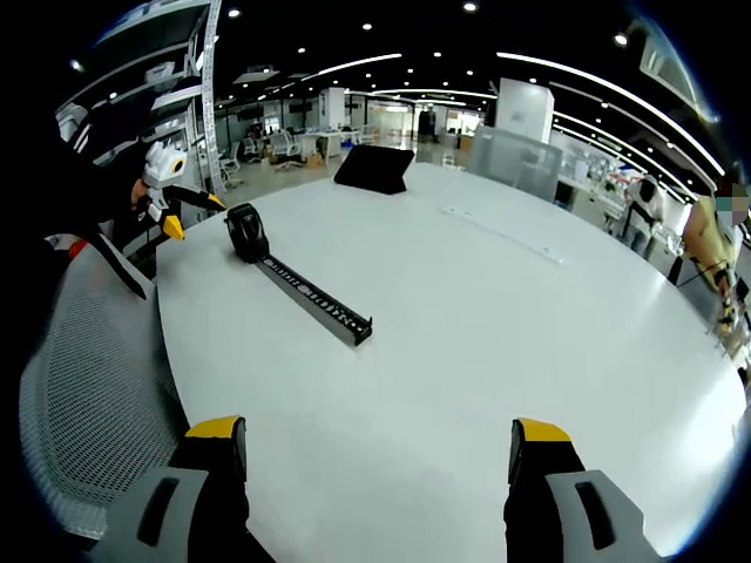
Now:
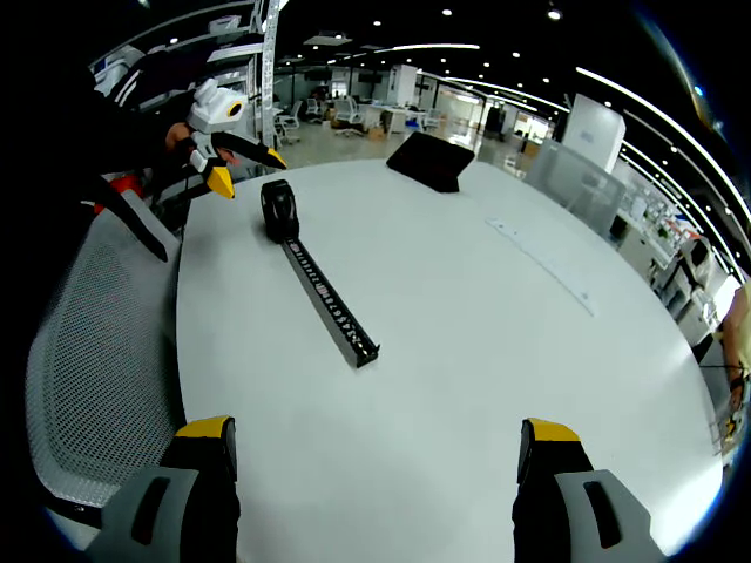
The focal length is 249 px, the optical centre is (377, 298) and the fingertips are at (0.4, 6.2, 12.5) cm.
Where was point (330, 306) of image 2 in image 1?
[316, 300]
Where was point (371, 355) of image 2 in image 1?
[366, 330]
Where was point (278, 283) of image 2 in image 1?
[259, 294]
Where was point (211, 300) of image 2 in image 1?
[197, 322]
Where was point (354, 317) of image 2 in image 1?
[341, 303]
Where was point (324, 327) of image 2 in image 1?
[313, 319]
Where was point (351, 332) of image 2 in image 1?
[341, 316]
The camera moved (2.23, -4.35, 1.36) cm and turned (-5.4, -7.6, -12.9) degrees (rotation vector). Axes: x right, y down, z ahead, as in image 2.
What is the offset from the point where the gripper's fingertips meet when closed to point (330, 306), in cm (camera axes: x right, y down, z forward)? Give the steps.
In image 1: (316, 300)
Lens distortion: small
Without the rotation = (316, 300) rotated by (5.4, 7.6, 12.9) degrees = (353, 267)
Disparity in y = 267 - 306 = -39 px
Pixels from centre = 267 - 298 = -31 px
Depth = (focal length * move down - pixels from centre * move ahead) / disparity = (249 * (-4.35) - (-31) * 1.36) / (-39) = (-1083.15 - (-42.16)) / (-39) = -1040.99 / (-39) = 26.7 cm
Right of the camera = (x - centre x) * depth / focal length = (330 - 377) * 26.7 / 249 = -5.0 cm
Down from the camera = (y - centre y) * depth / focal length = (306 - 298) * 26.7 / 249 = 0.9 cm
From the fingertips = (right, down, depth) - fingertips = (-5.0, 0.9, 26.7) - (0.4, 6.2, 12.5) = (-5.4, -5.3, 14.2) cm
Between the fingers? no
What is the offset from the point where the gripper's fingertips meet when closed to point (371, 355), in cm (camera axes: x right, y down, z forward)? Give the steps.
In image 1: (366, 330)
Lens distortion: small
Without the rotation = (366, 330) rotated by (5.4, 7.6, 12.9) degrees = (395, 307)
Disparity in y = 307 - 355 = -48 px
Pixels from centre = 307 - 298 = 9 px
Depth = (focal length * move down - pixels from centre * move ahead) / disparity = (249 * (-4.35) - 9 * 1.36) / (-48) = (-1083.15 - 12.24) / (-48) = -1095.39 / (-48) = 22.8 cm
Right of the camera = (x - centre x) * depth / focal length = (371 - 377) * 22.8 / 249 = -0.5 cm
Down from the camera = (y - centre y) * depth / focal length = (355 - 298) * 22.8 / 249 = 5.2 cm
From the fingertips = (right, down, depth) - fingertips = (-0.5, 5.2, 22.8) - (0.4, 6.2, 12.5) = (-0.9, -1.0, 10.3) cm
Between the fingers? no
